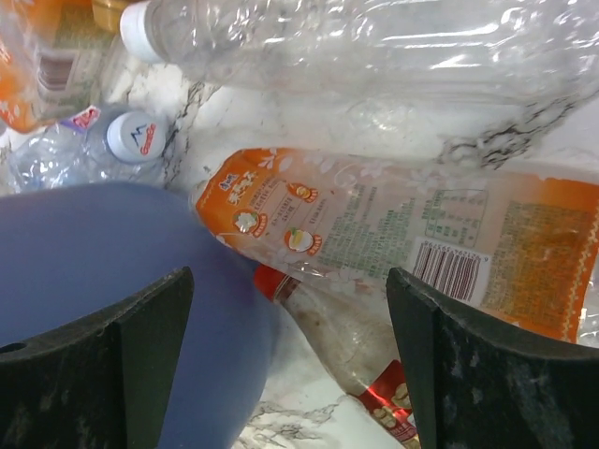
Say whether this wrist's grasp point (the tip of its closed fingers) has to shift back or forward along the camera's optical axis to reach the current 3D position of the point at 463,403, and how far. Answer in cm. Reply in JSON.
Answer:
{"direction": "back", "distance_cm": 7.1}

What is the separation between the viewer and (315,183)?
0.590 ft

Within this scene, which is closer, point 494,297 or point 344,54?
point 494,297

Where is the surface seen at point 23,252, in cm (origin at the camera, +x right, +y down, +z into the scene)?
(-12.0, 1.1, 15.6)

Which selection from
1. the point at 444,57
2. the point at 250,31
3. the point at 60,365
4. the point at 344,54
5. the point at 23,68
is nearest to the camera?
the point at 60,365

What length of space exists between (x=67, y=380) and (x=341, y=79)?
173 mm

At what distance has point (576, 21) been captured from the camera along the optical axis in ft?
0.458

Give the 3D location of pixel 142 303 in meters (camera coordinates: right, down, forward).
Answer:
(-0.046, 0.022, 0.104)

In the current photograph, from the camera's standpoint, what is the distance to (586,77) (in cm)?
14.3

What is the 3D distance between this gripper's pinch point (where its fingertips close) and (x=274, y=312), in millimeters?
120

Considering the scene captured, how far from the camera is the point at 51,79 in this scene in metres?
0.237

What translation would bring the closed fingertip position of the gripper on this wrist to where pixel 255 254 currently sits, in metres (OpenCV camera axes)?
(-0.015, -0.007, 0.019)

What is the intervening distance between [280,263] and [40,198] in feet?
0.434

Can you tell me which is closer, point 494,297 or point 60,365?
point 60,365

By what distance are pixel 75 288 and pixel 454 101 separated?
18.7 centimetres

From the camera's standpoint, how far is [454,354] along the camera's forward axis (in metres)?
0.082

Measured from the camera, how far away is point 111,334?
0.087m

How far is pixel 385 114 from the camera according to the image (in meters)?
0.185

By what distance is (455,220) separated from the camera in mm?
151

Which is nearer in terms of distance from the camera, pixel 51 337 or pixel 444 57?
pixel 51 337

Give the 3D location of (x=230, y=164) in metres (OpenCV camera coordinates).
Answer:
(-0.036, -0.032, 0.185)

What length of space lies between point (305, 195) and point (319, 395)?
16.8 centimetres

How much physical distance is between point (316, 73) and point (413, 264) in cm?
11.3

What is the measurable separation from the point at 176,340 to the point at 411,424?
0.116 metres

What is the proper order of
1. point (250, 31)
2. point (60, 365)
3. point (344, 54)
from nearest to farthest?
1. point (60, 365)
2. point (344, 54)
3. point (250, 31)

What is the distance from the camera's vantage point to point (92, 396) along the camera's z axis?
0.078 metres

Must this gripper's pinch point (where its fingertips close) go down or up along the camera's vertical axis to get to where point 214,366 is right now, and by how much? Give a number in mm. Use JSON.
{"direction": "down", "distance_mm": 49}
